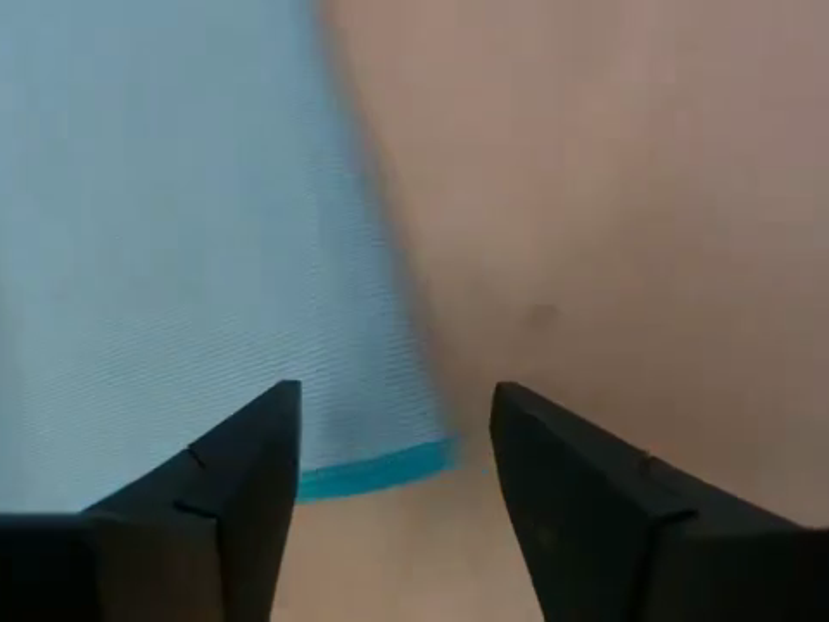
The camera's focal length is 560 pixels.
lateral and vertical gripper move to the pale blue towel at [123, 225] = left: 3 inches, up: 1 inch
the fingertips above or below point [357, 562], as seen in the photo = above
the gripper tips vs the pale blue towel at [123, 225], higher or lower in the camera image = lower
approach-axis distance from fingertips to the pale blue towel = 2 inches
